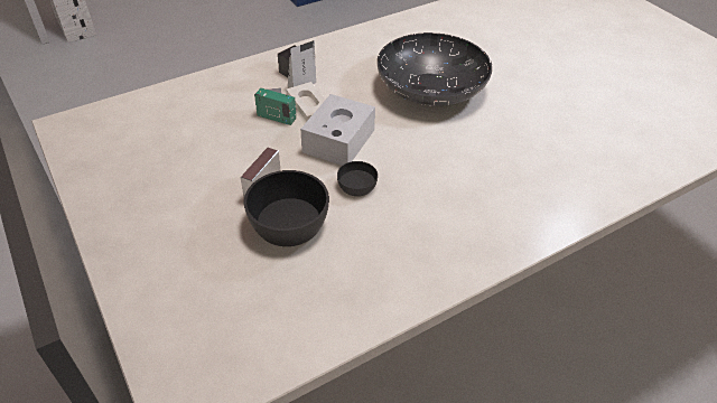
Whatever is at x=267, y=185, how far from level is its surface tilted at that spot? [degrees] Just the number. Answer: 80
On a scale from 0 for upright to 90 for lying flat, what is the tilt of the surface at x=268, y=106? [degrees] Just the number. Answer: 0
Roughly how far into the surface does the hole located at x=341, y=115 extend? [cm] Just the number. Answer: 1.5
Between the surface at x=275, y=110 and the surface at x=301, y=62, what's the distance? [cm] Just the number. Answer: 12.8
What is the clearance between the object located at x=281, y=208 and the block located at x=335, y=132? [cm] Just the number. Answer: 9.6
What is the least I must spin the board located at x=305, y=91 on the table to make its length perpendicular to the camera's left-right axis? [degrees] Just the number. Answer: 29
